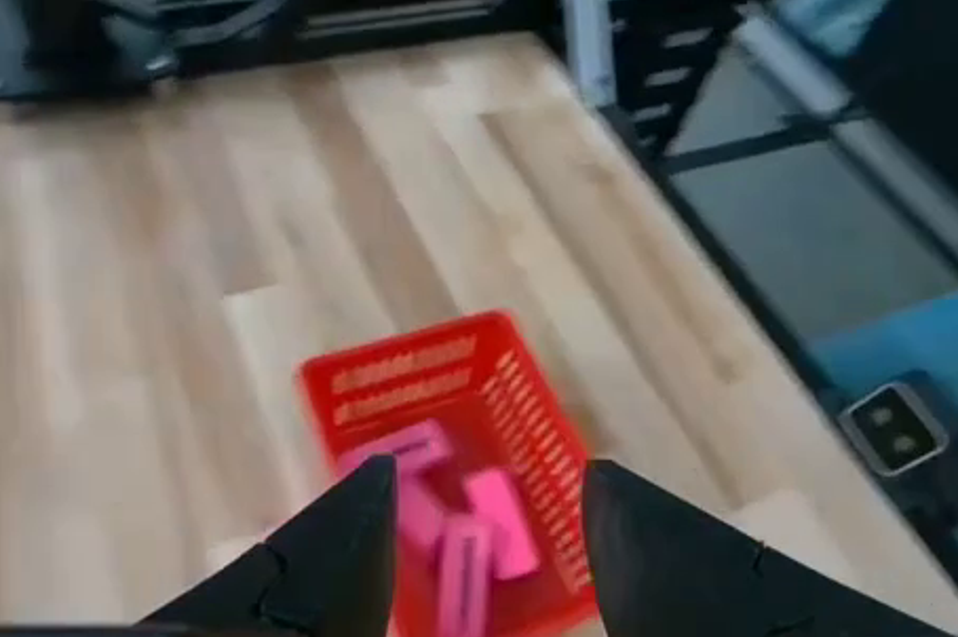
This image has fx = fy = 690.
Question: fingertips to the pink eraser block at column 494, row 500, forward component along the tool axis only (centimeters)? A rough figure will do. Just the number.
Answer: 21

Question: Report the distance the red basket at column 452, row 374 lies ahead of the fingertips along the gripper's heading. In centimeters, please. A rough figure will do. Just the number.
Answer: 25

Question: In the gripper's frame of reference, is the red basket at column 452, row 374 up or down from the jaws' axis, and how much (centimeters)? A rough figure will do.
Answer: down: 7

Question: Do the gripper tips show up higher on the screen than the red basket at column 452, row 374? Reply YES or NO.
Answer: NO.

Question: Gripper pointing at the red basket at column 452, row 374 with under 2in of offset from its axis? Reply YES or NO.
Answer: NO.

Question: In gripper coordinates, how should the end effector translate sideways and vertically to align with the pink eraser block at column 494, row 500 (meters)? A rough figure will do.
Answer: right: 0.02; down: 0.12

